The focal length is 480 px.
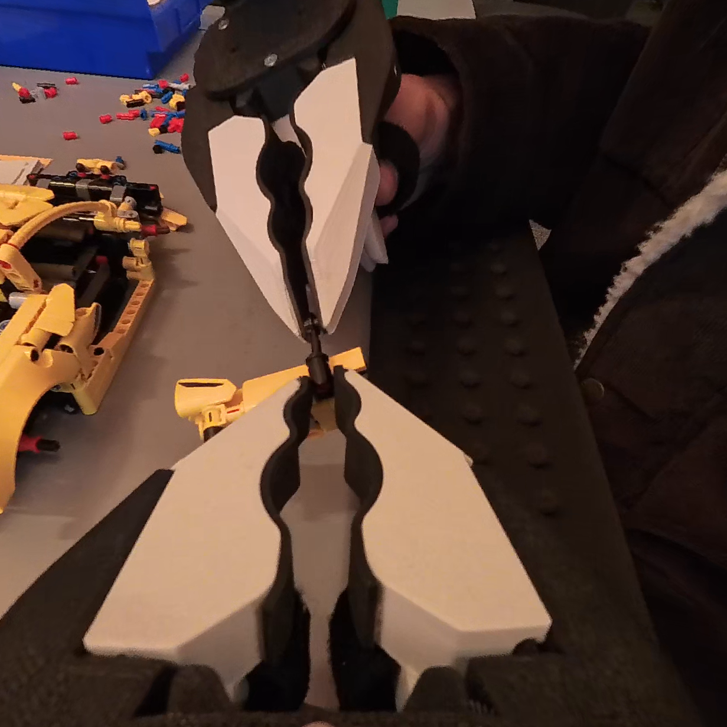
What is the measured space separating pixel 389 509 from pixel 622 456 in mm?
207

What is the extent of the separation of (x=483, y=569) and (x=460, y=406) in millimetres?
149

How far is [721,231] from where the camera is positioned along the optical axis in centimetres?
20.7

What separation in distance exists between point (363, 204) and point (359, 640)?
151mm

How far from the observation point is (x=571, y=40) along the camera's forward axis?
300 mm

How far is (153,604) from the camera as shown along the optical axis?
0.206 ft

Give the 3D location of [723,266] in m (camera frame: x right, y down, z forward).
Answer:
(0.142, -0.036, 0.207)

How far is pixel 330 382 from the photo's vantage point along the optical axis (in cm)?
14.8

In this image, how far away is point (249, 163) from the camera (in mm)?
186

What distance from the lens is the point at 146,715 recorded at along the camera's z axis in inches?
1.98

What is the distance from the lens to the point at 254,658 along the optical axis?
0.065m

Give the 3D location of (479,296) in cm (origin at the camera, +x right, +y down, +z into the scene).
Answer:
(6.2, -3.3, 27.4)

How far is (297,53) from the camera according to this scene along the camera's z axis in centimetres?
19.5

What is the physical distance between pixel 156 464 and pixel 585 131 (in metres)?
0.306

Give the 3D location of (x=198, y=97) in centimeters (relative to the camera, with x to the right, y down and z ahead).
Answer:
(-7.1, -11.0, 21.4)

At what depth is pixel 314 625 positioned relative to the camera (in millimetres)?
165
